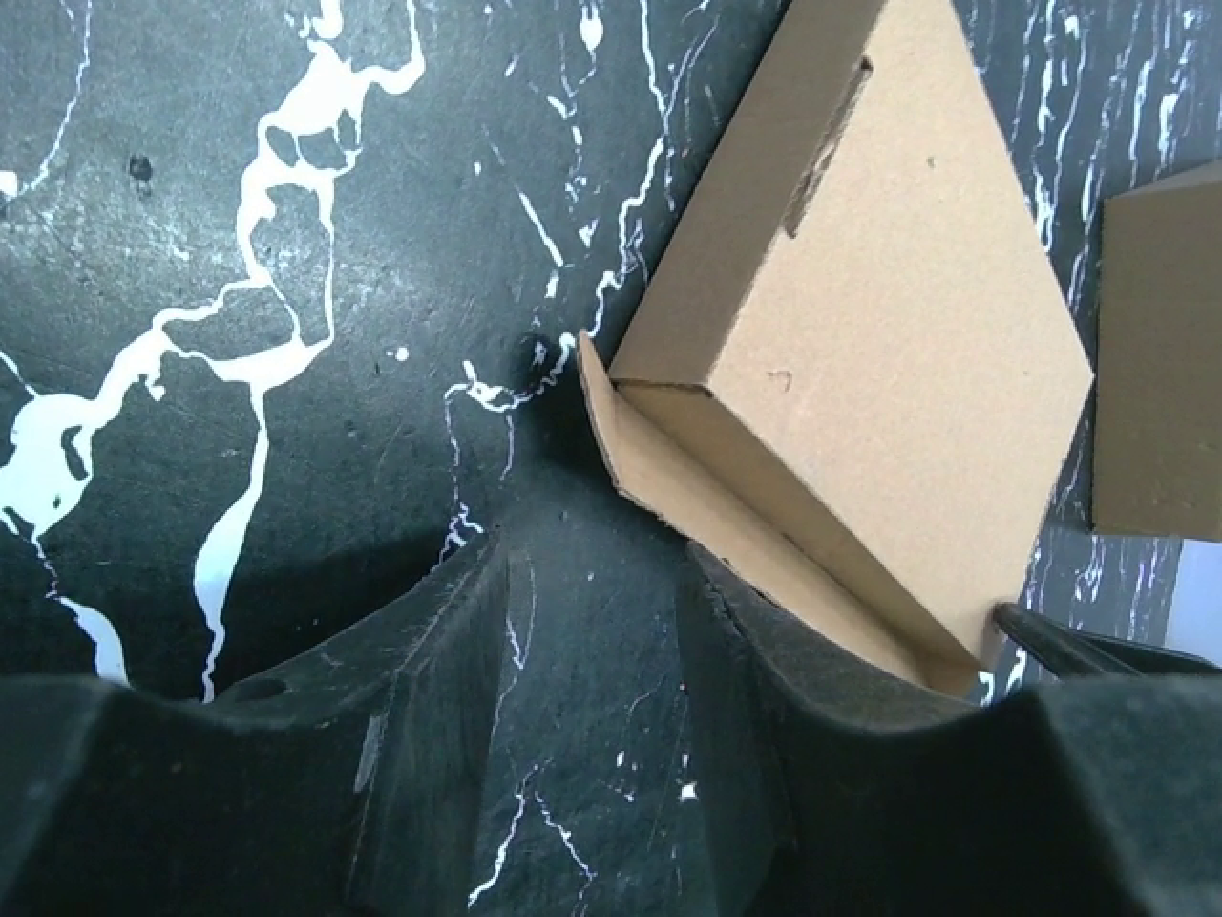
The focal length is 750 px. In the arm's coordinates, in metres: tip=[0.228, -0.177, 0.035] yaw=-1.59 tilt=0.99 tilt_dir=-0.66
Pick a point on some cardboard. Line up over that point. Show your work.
Cardboard: at (1159, 295)
Where the gripper would land: (525, 540)
Error right in the image ≈ 0.367 m
Error up in the image ≈ 0.075 m
Image right, in the arm's axes = (cos(yaw), sin(yaw)) = (cos(-1.59), sin(-1.59)) = (-0.019, -1.000)
Image up, in the arm's axes = (-sin(yaw), cos(yaw)) = (1.000, -0.019)
Move = error right * image right + error up * image up = 0.367 * (-0.019, -1.000) + 0.075 * (1.000, -0.019) = (0.068, -0.368) m
Target = tip + move = (0.228, -0.177) + (0.068, -0.368) = (0.296, -0.545) m
Length of the move = sqrt(0.068^2 + (-0.368)^2) = 0.374 m
Lined up before the move (within 0.02 m)? 0.374 >= 0.02, so no
